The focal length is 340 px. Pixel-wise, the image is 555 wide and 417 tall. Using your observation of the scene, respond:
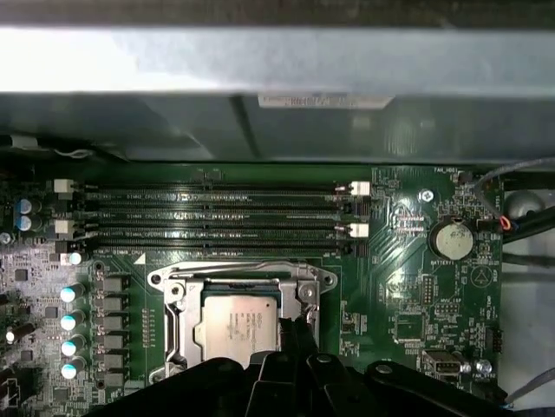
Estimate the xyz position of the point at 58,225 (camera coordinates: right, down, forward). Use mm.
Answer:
(-107, 5, 168)

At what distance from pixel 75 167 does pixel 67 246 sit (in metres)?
0.045

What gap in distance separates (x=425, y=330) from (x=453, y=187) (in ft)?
0.263

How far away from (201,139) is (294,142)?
1.35 inches

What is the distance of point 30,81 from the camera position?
0.037m

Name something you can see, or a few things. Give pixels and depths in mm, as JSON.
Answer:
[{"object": "coin battery", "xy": [453, 240], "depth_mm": 181}, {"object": "cpu cover", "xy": [177, 300], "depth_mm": 183}]

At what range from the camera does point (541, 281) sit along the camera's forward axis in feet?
0.668

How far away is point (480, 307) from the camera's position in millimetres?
189

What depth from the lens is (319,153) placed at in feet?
0.504

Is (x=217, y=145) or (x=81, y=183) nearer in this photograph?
(x=217, y=145)

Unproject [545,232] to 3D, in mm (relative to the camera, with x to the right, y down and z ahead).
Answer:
(162, 10, 205)

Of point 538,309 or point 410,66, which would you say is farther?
point 538,309

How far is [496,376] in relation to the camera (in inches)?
7.44

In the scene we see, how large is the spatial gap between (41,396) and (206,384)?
155 millimetres

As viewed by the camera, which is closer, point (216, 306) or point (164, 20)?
point (164, 20)

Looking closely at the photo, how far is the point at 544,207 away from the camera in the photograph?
0.658ft

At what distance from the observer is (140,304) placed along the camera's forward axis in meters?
0.188

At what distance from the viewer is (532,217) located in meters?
0.196
